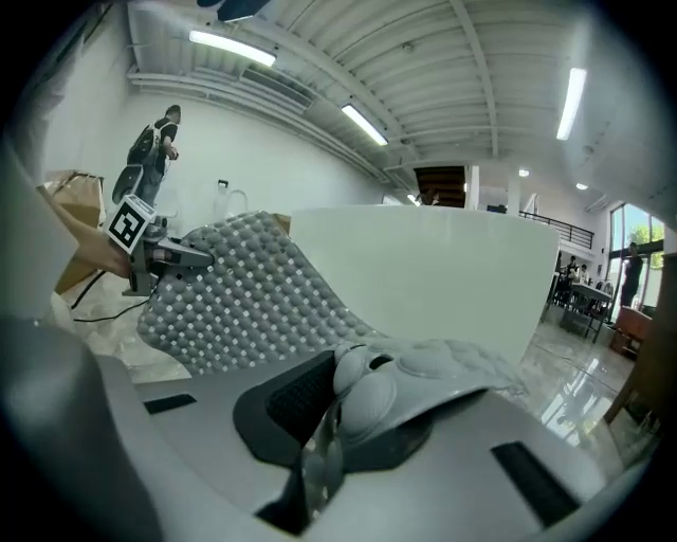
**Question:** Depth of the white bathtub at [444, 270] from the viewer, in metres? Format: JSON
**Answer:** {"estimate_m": 0.423}

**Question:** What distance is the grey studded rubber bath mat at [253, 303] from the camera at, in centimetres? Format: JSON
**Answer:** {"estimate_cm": 28.5}

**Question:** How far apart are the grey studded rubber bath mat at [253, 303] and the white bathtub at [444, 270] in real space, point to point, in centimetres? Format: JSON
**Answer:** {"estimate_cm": 50.2}

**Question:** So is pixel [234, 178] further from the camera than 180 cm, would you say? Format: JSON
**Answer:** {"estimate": true}

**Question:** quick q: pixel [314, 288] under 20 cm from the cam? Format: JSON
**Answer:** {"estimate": false}

